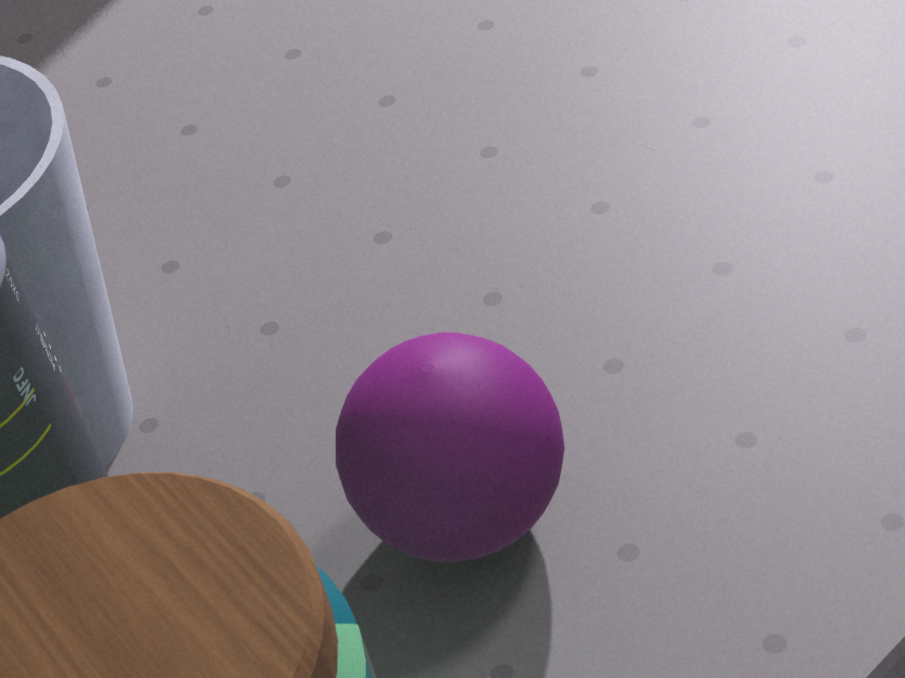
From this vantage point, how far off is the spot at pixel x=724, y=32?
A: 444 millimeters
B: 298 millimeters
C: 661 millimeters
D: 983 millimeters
C
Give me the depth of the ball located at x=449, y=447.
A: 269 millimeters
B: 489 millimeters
B
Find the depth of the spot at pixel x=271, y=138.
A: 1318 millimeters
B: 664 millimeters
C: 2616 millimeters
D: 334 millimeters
B
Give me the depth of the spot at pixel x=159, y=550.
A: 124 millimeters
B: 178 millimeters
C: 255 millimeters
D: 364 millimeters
D
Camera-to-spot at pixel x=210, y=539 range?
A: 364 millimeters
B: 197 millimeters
A
